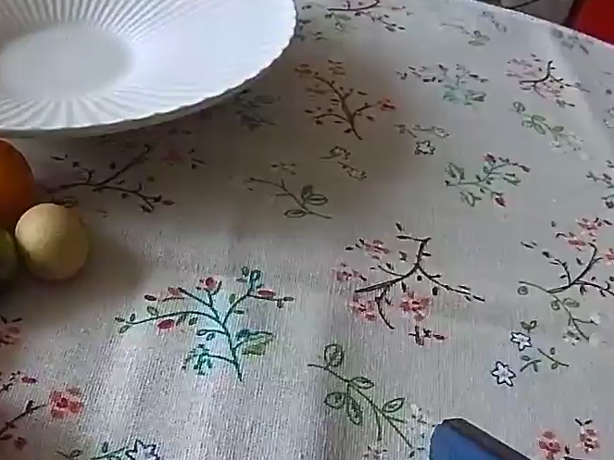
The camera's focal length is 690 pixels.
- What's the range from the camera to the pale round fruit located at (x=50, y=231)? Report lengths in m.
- 0.220 m
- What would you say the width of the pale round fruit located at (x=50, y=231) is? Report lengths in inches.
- 0.9 in
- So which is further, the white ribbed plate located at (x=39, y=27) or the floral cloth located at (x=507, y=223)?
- The white ribbed plate
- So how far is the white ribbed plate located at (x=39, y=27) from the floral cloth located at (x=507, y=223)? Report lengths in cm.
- 24.3 cm
